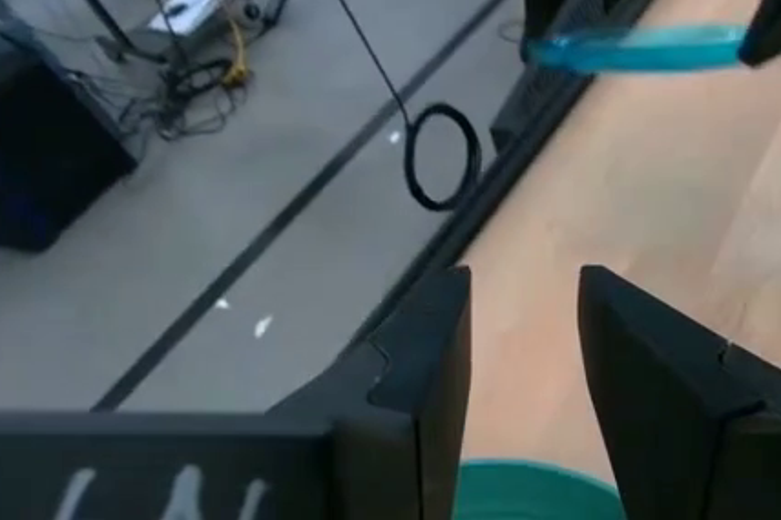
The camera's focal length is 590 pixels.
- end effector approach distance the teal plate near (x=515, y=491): 12 centimeters.
